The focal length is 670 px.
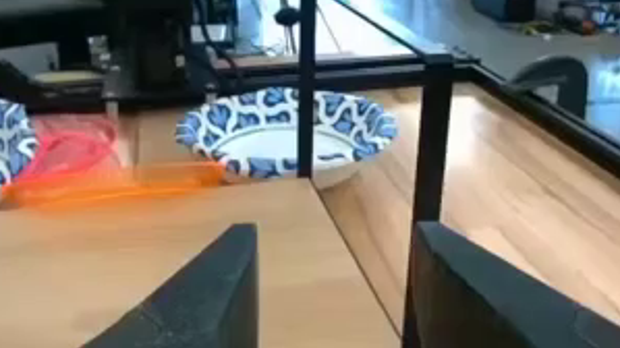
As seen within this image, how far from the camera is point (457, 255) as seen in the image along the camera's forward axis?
9.3 centimetres

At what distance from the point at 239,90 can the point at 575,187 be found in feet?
1.234

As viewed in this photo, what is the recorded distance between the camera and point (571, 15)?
392.6 centimetres

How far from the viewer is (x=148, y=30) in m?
0.715

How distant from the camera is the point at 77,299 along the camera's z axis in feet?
1.104

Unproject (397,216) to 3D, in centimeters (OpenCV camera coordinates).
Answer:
(6.4, 3.1, 51.0)

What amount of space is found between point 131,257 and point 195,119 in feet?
0.819

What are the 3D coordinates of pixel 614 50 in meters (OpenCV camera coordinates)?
(1.809, -0.740, 4.033)

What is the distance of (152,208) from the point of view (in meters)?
0.417

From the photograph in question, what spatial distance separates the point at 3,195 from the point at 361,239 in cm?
27.0

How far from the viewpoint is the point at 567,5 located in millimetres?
3946

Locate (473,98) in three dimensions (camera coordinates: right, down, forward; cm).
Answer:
(18.4, -8.7, 76.7)

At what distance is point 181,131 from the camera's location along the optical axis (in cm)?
57.4

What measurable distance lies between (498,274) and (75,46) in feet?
3.484

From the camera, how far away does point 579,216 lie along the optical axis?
0.510 m

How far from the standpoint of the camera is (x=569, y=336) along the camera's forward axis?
0.070 m

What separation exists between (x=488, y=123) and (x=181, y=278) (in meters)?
0.641

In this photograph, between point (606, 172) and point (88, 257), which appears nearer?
point (88, 257)

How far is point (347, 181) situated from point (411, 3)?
3708 millimetres
